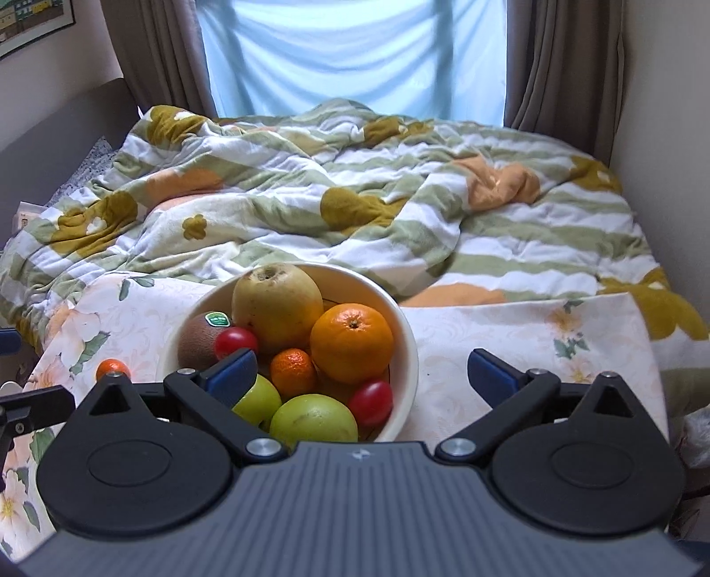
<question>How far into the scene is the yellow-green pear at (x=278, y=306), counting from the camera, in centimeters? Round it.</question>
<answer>23 cm.</answer>
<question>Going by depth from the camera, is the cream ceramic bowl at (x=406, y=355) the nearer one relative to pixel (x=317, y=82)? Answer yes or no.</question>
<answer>Yes.</answer>
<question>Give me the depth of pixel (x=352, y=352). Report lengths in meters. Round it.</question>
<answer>0.21 m.</answer>
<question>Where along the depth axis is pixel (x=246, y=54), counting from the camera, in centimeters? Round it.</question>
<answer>120 cm.</answer>
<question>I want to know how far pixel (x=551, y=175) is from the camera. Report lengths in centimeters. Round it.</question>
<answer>73 cm.</answer>
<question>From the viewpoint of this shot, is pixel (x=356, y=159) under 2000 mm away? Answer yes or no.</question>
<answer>Yes.</answer>
